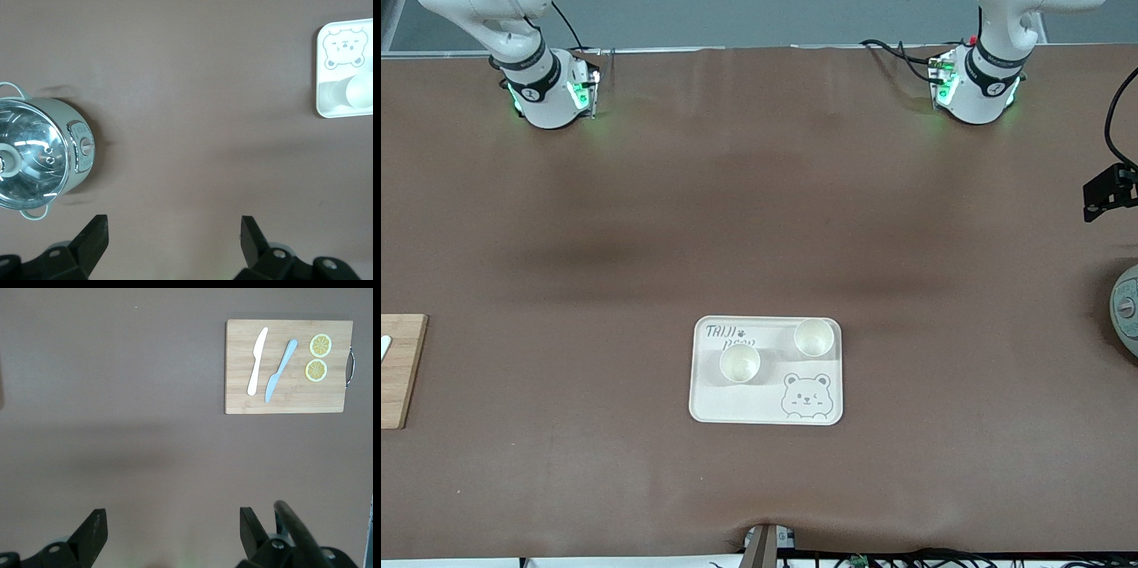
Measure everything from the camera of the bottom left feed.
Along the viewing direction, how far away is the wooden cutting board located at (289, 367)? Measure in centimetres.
58.3 cm or so.
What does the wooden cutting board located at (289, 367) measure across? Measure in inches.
Somewhere near 12.7 in.
